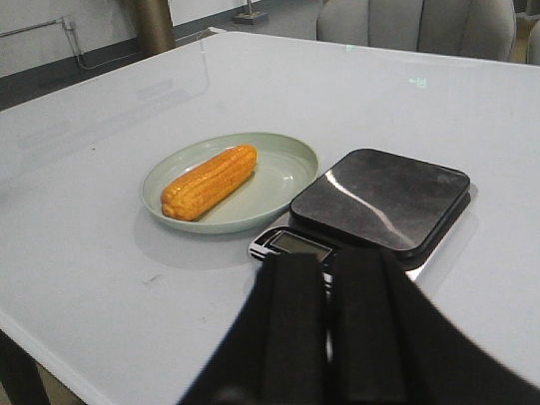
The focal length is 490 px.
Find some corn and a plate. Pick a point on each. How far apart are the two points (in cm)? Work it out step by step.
Corn: at (198, 190), depth ≈ 50.2 cm
Plate: at (286, 166), depth ≈ 59.0 cm
Difference across the image ≈ 8.8 cm
Depth difference = 59.0 - 50.2 = 8.8 cm
Straight-line distance = √(difference across the image² + depth difference²) = √(8.8² + 8.8²) = 12.4 cm
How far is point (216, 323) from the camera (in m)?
0.40
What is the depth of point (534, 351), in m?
0.35
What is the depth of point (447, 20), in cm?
118.2
